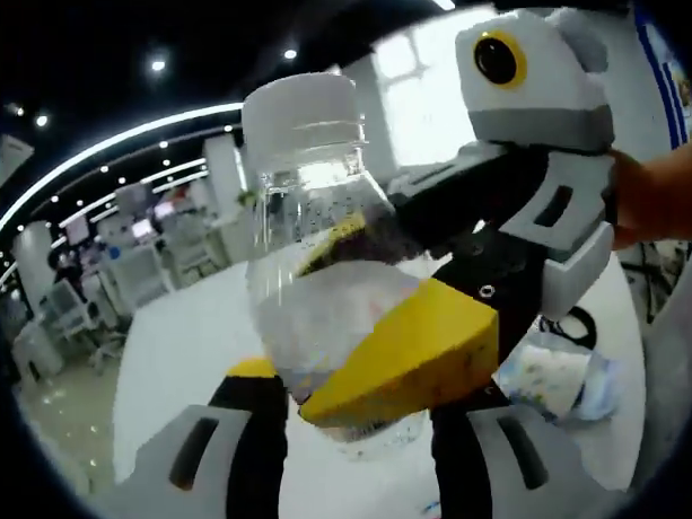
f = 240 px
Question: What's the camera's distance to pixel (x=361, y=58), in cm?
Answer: 239.1 centimetres.

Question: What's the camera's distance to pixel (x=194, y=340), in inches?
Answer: 17.7 inches.

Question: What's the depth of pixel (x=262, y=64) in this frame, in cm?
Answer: 253.6 centimetres.

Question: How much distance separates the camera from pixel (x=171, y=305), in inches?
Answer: 26.1 inches.

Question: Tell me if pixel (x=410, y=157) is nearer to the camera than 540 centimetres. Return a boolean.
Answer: True

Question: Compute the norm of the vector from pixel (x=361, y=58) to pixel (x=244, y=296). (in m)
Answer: 3.368 metres.

